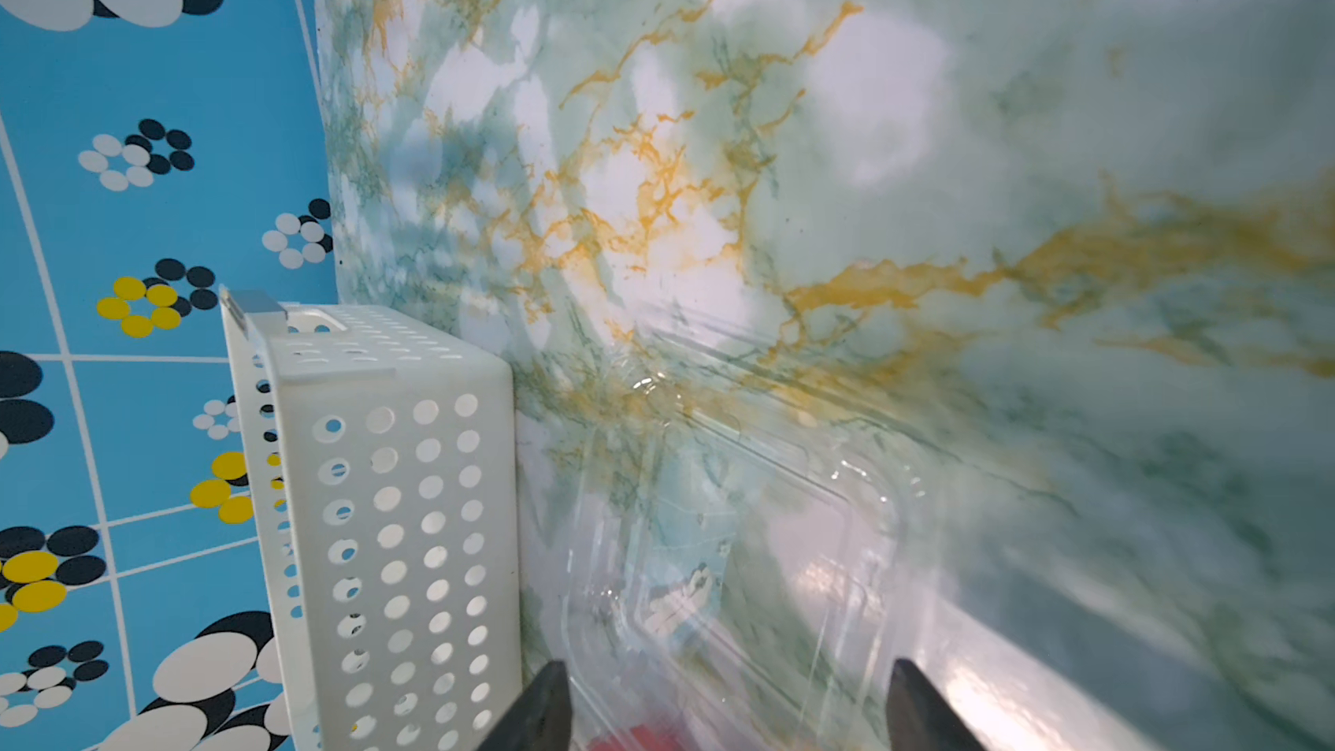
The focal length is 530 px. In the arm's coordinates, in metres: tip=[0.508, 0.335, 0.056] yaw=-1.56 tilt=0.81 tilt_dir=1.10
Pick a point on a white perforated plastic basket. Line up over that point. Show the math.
White perforated plastic basket: pixel (377, 414)
Going straight down, the gripper lands at: (836, 602)
Offset right in the image: about -0.157 m
Offset up in the image: about 0.030 m
Image right, in the arm's axes = (cos(yaw), sin(yaw)) = (cos(-1.56), sin(-1.56)) = (0.011, -1.000)
Image up, in the arm's axes = (-sin(yaw), cos(yaw)) = (1.000, 0.011)
Move = offset right * image right + offset up * image up = -0.157 * (0.011, -1.000) + 0.030 * (1.000, 0.011) = (0.028, 0.157) m
Goal = tip + move = (0.508, 0.335) + (0.028, 0.157) = (0.536, 0.492) m
Length of the move = sqrt(0.028^2 + 0.157^2) = 0.159 m
Lined up before the move (within 0.02 m)? 0.159 >= 0.02, so no
